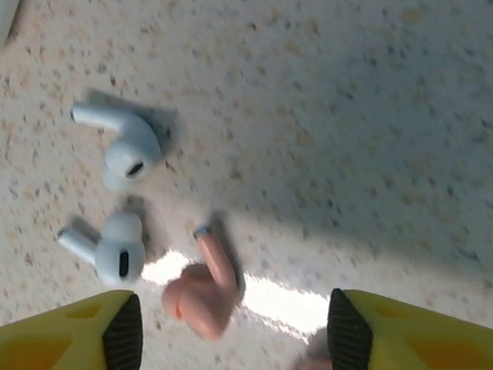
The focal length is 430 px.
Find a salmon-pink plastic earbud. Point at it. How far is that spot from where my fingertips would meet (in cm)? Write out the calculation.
Where the fingertips would meet: at (234, 311), depth ≈ 9.3 cm
Salmon-pink plastic earbud: at (200, 298), depth ≈ 12.4 cm
Forward = object depth − fingertip depth = 12.4 − 9.3 = 3.1 cm
Right of the fingertips ≈ -0.9 cm
Down from the fingertips ≈ 0.8 cm
Straight-line distance = √(forward² + right² + down²) = √(3.1² + (-0.9)² + 0.8²) = 3.3 cm
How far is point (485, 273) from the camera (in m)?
0.110
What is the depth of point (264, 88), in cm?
12.0
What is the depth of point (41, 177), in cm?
14.8
